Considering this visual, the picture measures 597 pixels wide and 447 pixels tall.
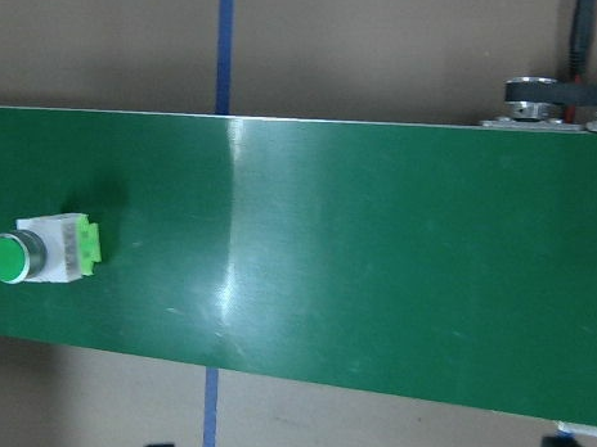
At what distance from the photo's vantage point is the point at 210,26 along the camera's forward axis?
404 millimetres

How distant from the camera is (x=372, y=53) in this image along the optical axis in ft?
1.239

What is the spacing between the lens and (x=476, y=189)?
0.300 m

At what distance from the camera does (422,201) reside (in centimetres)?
30.8

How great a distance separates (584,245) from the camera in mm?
289

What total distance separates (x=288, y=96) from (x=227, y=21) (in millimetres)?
66

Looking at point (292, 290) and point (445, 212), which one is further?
point (292, 290)

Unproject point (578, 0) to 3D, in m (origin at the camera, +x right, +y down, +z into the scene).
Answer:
(0.160, -0.127, 0.337)

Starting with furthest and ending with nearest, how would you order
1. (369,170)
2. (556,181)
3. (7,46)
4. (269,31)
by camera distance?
(7,46) > (269,31) > (369,170) > (556,181)

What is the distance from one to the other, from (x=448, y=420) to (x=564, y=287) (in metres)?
0.146

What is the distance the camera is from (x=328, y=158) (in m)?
0.319

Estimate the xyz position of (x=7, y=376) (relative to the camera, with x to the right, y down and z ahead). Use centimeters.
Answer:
(-23.7, 12.5, 48.8)

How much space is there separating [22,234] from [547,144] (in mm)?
281

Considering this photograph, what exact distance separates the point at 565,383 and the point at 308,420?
0.188 metres

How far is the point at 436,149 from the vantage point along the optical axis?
0.993 ft

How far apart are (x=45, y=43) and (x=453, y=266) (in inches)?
13.12

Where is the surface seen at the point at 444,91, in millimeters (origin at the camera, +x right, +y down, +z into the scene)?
(91, -82, 369)

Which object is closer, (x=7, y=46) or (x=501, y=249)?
(x=501, y=249)

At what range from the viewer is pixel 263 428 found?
43.2cm

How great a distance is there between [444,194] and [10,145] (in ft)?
0.865

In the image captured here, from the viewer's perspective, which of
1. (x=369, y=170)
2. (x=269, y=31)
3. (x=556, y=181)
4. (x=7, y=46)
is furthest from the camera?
(x=7, y=46)

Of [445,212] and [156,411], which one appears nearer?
[445,212]

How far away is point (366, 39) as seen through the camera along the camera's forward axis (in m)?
0.378
